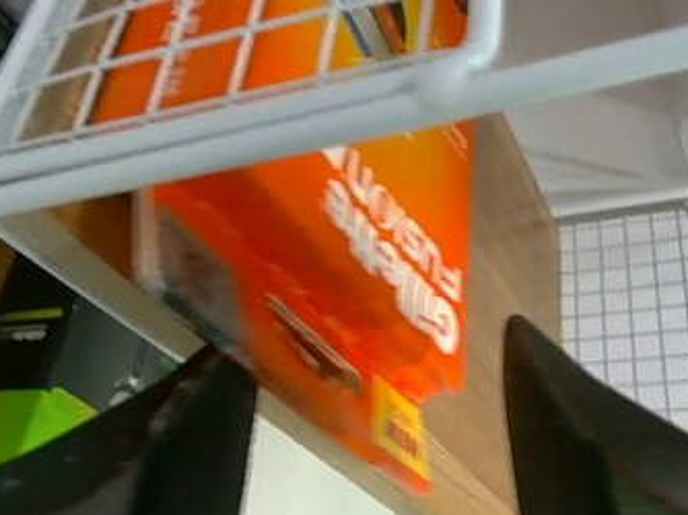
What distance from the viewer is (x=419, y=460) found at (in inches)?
6.92

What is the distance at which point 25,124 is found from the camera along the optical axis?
0.121 meters

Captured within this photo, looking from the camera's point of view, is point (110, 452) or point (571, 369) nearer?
point (110, 452)

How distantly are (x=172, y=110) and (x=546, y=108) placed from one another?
0.287 meters

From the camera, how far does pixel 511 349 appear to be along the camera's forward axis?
0.130 metres

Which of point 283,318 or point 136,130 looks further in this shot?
point 283,318

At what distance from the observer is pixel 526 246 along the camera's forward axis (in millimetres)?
355

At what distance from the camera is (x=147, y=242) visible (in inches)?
4.41

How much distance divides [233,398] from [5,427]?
252 millimetres

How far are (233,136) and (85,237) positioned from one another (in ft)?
0.124

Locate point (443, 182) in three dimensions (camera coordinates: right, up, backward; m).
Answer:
(0.024, 0.018, -0.193)

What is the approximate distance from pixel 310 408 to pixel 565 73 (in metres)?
0.082

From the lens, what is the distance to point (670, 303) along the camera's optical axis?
39.7 cm

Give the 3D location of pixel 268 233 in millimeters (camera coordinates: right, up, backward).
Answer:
(-12, 4, -134)

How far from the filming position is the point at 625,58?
0.076 m

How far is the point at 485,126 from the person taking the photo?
12.76 inches

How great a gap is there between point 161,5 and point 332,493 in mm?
616

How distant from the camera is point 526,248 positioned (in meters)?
0.355

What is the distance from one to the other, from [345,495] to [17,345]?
0.412 meters

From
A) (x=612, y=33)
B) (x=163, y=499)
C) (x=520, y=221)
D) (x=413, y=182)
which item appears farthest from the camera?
(x=520, y=221)

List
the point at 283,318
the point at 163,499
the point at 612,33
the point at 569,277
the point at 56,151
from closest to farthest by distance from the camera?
the point at 163,499 → the point at 56,151 → the point at 283,318 → the point at 612,33 → the point at 569,277

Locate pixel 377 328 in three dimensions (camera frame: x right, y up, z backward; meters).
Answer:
(0.007, -0.014, -0.159)

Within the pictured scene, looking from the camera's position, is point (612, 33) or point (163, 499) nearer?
point (163, 499)
